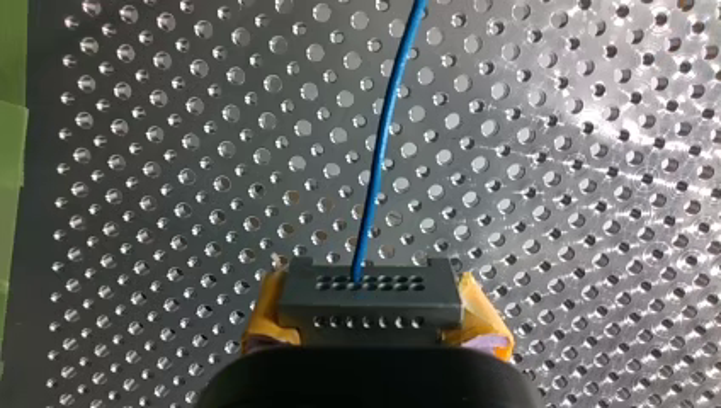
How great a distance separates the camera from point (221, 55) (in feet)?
0.91

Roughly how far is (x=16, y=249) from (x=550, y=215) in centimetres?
31.2

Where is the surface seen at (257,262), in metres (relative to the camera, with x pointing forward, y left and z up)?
(0.302, 0.062, -0.026)

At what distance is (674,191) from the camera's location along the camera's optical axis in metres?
0.28

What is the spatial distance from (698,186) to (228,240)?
0.27 m

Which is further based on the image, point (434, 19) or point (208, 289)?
point (208, 289)

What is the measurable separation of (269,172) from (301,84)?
0.171 feet

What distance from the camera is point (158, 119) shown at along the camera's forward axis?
0.28 m

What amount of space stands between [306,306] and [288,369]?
0.04 m

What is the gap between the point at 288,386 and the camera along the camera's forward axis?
75 millimetres

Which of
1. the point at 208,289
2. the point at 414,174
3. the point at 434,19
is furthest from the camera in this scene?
the point at 208,289

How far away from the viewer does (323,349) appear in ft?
0.26

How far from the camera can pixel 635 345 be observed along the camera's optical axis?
12.10 inches

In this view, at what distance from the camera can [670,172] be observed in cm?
28.1

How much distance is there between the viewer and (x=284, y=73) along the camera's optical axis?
27.5 centimetres

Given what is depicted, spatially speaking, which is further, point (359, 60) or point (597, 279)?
point (597, 279)

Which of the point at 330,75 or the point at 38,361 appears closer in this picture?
the point at 330,75

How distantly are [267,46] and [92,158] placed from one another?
11.8 cm

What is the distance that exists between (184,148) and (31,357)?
171 mm

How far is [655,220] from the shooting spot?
0.29 metres

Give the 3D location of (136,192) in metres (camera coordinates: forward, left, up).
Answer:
(0.294, 0.129, 0.015)

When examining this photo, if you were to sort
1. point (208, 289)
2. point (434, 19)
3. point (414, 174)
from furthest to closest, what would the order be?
point (208, 289)
point (414, 174)
point (434, 19)

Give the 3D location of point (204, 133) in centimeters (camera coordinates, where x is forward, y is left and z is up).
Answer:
(28.4, 8.7, 4.7)
